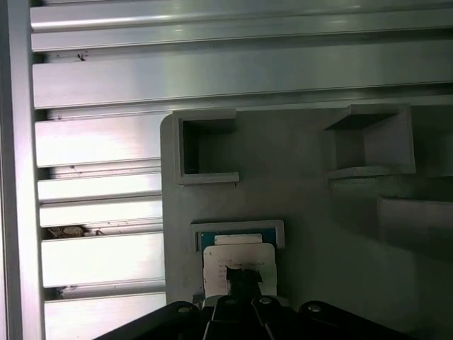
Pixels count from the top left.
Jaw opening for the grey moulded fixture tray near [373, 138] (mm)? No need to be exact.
46 millimeters
